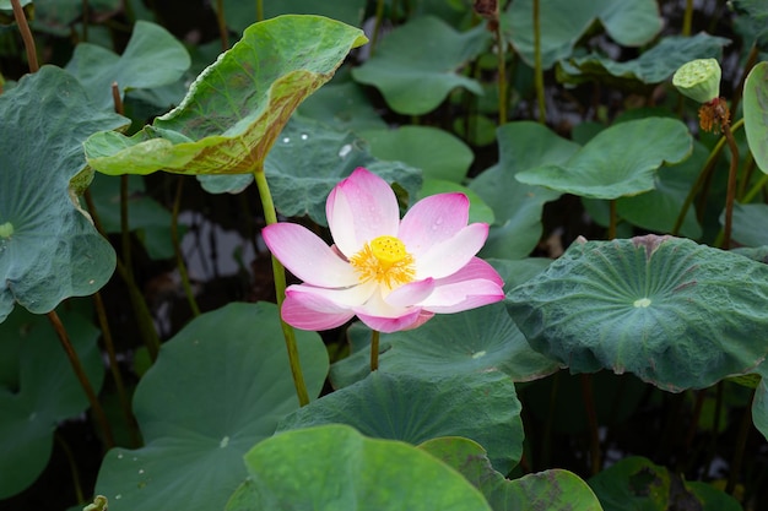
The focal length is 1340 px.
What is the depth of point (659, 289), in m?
1.263
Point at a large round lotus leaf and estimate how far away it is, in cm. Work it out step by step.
Pixel: (234, 102)
Edge pixels: (107, 173), (355, 28)
Size in pixels = √((355 - 107)² + (173 - 28)²) = 287 px
Real size ≈ 26.5 cm
Distance = focal length × real size / size in pixels = 1340 × 26.5 / 287 = 123.7 cm
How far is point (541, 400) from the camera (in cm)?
170.6
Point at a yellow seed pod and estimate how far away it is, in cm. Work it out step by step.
Pixel: (699, 80)
Edge pixels: (672, 81), (719, 79)
Size in pixels = √((719 - 672)² + (81 - 79)²) = 47 px
Real size ≈ 4.6 cm
Distance = focal length × real size / size in pixels = 1340 × 4.6 / 47 = 131.1 cm
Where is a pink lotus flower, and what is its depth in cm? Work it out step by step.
Pixel: (383, 259)
Edge pixels: (277, 259), (483, 261)
Size in pixels = √((483 - 277)² + (261 - 259)²) = 206 px
Real size ≈ 18.6 cm
Distance = focal length × real size / size in pixels = 1340 × 18.6 / 206 = 121.0 cm
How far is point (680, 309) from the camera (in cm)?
121.9
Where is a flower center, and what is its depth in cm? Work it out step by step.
Pixel: (384, 262)
Edge pixels: (350, 257), (415, 270)
Size in pixels = √((415 - 350)² + (270 - 257)²) = 66 px
Real size ≈ 5.9 cm
Distance = focal length × real size / size in pixels = 1340 × 5.9 / 66 = 119.8 cm
